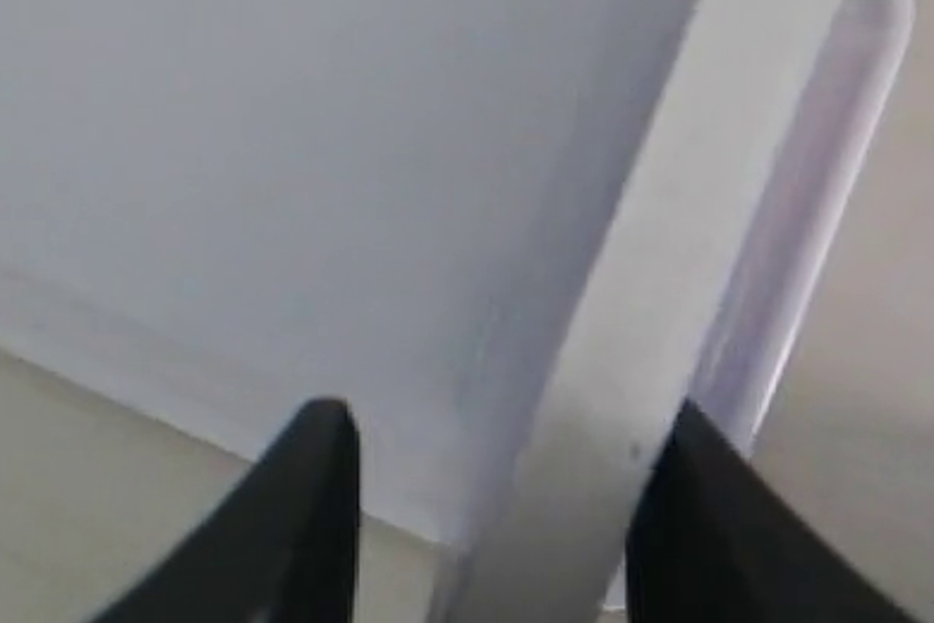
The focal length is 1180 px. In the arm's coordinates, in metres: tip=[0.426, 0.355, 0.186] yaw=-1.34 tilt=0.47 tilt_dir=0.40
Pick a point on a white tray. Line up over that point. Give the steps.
White tray: pixel (247, 65)
Where the gripper would land: (500, 484)
Offset right in the image ≈ -0.082 m
Offset up in the image ≈ 0.080 m
Image right, in the arm's axes = (cos(yaw), sin(yaw)) = (cos(-1.34), sin(-1.34)) = (0.229, -0.973)
Image up, in the arm's axes = (-sin(yaw), cos(yaw)) = (0.973, 0.229)
Move = offset right × image right + offset up × image up = -0.082 × (0.229, -0.973) + 0.080 × (0.973, 0.229) = (0.059, 0.098) m
Target = tip + move = (0.426, 0.355) + (0.059, 0.098) = (0.485, 0.453) m
Distance to move = √(0.059² + 0.098²) = 0.114 m
Lined up before the move (within 0.02 m)? 0.114 ≥ 0.02, so no
